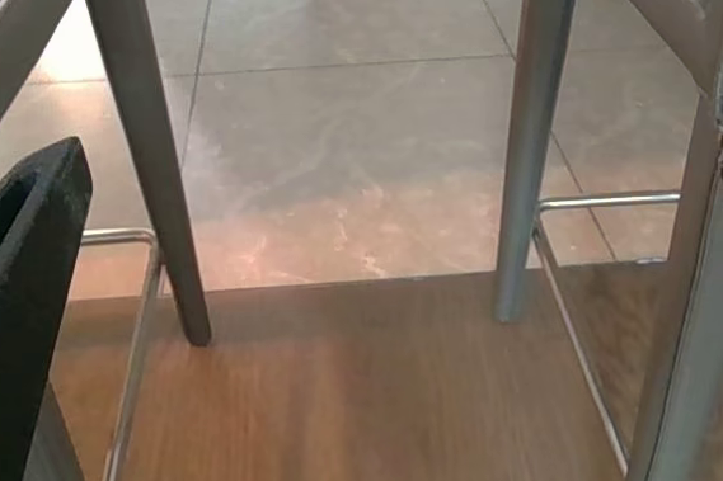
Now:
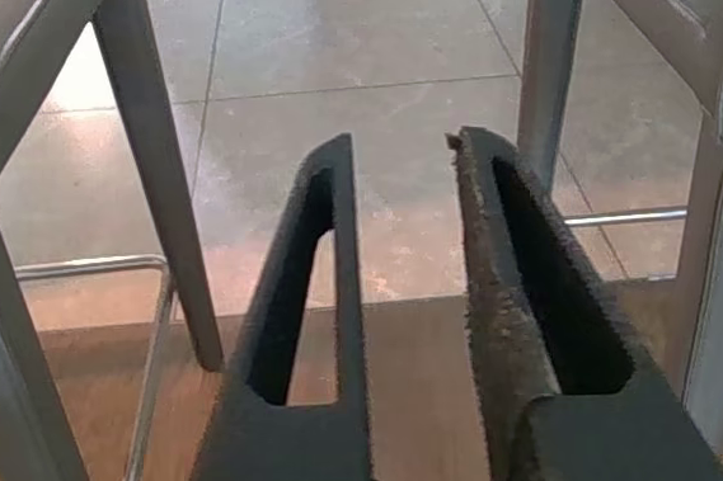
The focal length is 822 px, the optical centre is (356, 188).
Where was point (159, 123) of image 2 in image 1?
[149, 95]
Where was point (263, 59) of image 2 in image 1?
[255, 33]
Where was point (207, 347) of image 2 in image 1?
[195, 321]
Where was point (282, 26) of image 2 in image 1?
[275, 0]
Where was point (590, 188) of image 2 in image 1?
[580, 170]
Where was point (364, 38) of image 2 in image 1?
[357, 15]
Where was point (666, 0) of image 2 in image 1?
out of view
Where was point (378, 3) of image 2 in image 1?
out of view
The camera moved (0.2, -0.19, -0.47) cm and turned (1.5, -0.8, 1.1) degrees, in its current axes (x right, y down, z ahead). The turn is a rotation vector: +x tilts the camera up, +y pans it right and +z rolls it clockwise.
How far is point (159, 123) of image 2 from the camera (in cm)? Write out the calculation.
Same point in image 1: (149, 95)
Lens distortion: small
With the camera's turn undone = (149, 95) rotated by (-1.5, 0.8, -1.1) degrees = (160, 121)
Shift in y = 121 - 123 = -2 px, too small to triangulate
Depth by eye ~ 77.9 cm
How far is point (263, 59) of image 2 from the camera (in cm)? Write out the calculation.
Same point in image 1: (255, 33)
Lens distortion: small
With the camera's turn undone = (255, 33) rotated by (-1.5, 0.8, -1.1) degrees = (264, 57)
Shift in y = 57 - 59 = -2 px, too small to triangulate
Depth by eye ~ 168.9 cm
